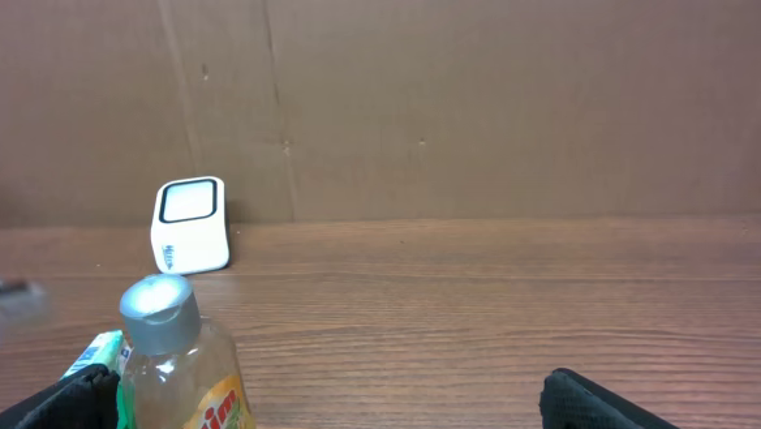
What's the hand-relative offset to the bottle near (189, 416) in cm?
6.9 to the left / 8.6 down / 6.8 forward

